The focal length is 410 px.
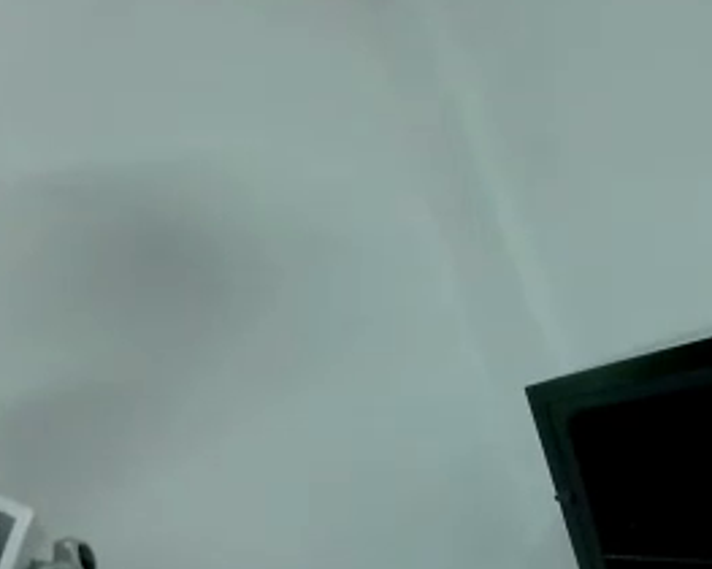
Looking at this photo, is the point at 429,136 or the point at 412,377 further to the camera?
the point at 429,136

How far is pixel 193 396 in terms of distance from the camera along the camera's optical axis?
543 mm

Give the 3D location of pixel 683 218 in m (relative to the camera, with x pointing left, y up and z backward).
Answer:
(-0.455, 0.134, -0.491)

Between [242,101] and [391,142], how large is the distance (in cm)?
29.6

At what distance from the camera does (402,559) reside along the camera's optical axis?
53.9cm

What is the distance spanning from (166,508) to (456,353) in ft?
1.732

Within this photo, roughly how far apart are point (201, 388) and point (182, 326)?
0.283 feet

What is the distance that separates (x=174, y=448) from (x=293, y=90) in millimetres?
653

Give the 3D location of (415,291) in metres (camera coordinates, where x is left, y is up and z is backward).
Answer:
(-0.106, -0.010, -0.769)

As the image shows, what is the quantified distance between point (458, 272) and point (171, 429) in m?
0.579

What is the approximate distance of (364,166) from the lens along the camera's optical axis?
0.838 meters

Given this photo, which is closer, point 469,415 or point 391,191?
point 469,415

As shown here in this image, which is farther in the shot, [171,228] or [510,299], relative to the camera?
[510,299]

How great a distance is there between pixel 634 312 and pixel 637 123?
307 mm

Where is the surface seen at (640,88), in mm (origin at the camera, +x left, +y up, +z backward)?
(-403, 346, -554)

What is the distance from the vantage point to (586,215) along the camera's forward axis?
0.635 metres

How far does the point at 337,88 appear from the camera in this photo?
89.4 centimetres

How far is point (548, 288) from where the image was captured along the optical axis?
0.692 metres

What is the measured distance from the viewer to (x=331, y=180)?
2.593 feet

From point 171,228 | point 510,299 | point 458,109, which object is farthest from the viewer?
point 458,109

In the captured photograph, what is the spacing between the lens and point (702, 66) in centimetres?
46.7

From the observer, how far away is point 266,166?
74.3 cm

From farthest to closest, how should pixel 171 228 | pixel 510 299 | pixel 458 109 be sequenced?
pixel 458 109
pixel 510 299
pixel 171 228
